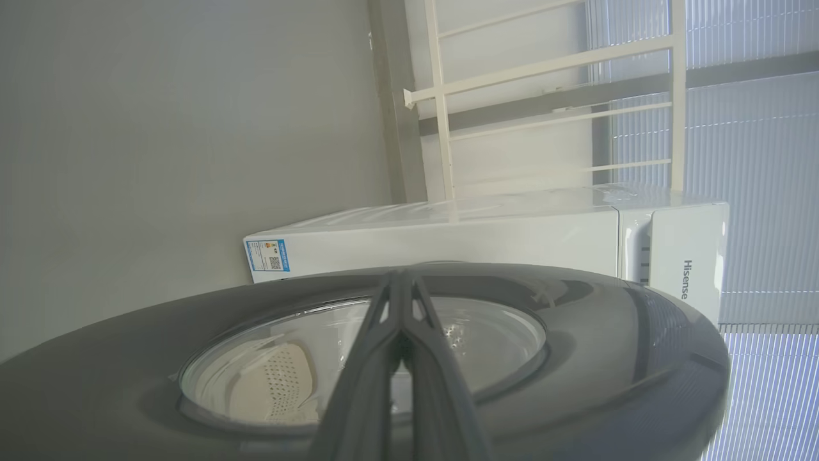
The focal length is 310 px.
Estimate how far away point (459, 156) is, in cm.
118.6
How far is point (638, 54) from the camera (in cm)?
90.0
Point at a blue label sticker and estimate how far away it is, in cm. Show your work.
Pixel: (265, 250)
Opposite edges: (266, 240), (268, 271)
Apparent size = √((268 − 266)² + (271 − 240)²) = 31 px
Real size ≈ 6.2 cm
Depth = focal length × real size ÷ apparent size = 310 × 6.2 ÷ 31 = 62.0 cm
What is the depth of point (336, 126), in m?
0.912
